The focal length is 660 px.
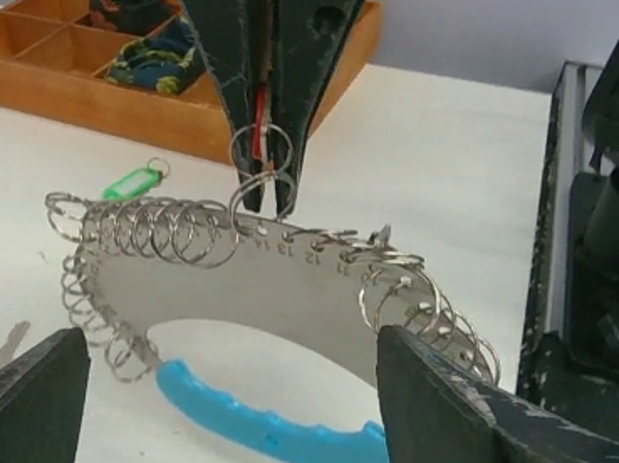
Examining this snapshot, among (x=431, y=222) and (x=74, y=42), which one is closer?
(x=431, y=222)

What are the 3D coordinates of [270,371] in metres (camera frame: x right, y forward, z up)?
(-0.022, 0.368, -0.079)

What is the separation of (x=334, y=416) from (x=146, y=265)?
0.166 metres

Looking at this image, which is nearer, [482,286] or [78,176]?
[482,286]

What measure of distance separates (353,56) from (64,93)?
265 millimetres

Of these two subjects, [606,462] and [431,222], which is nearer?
[606,462]

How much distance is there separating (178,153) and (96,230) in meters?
0.313

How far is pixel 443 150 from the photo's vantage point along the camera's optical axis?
559 mm

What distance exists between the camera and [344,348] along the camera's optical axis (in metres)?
0.210

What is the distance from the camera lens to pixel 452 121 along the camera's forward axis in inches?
23.44

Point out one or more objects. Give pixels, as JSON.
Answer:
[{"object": "light-blue band", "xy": [264, 425]}]

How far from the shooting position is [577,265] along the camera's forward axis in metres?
0.432

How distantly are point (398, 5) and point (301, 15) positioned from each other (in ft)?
1.886

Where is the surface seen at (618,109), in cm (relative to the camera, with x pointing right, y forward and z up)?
(16.1, 36.3, 6.4)

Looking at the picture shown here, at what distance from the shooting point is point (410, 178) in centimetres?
52.3

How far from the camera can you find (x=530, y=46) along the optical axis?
68.6 centimetres

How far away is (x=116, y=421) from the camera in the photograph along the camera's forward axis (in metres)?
0.334

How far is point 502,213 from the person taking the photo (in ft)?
1.630
